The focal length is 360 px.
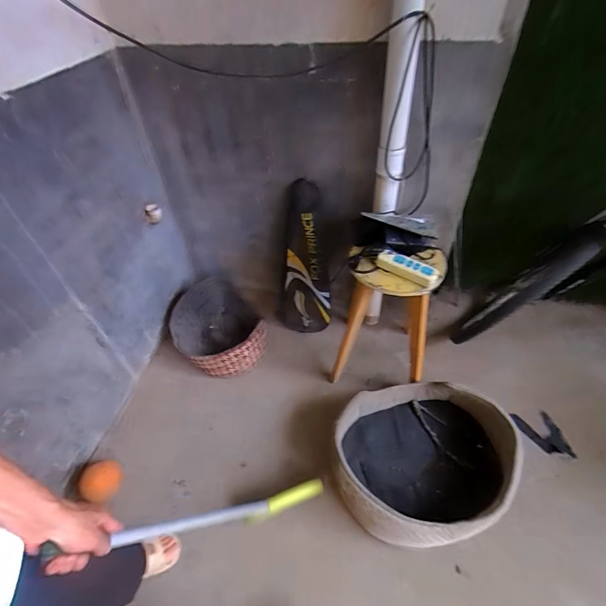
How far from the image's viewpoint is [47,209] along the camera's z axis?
3.182 ft

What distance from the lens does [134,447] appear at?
126.9 cm

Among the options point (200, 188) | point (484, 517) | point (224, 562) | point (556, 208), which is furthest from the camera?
point (200, 188)

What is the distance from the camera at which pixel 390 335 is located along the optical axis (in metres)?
1.520

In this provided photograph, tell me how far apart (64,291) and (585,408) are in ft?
5.589

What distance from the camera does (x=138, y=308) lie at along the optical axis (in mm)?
1426

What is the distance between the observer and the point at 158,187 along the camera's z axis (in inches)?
56.78

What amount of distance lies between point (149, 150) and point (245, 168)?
1.297 feet

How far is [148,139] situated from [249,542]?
145.8cm

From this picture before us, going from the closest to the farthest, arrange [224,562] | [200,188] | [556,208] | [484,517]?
1. [484,517]
2. [224,562]
3. [556,208]
4. [200,188]

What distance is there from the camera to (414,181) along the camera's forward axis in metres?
1.090

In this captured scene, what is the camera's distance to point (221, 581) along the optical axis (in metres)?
1.030

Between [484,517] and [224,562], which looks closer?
[484,517]

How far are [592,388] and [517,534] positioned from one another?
54.4 centimetres

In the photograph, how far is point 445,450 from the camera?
47.30 inches

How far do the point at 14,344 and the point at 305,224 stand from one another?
3.105 ft

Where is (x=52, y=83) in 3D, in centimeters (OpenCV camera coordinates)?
(-74.1, -64.8, 105.9)

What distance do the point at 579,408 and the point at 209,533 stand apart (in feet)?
4.176

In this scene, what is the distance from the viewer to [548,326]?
150.5 centimetres

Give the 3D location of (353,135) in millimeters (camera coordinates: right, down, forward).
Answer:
(150, -498, 1067)

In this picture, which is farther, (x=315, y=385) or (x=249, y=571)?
(x=315, y=385)

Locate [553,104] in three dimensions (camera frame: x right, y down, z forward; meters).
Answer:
(0.816, -0.645, 1.167)

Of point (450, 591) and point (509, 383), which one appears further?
point (509, 383)
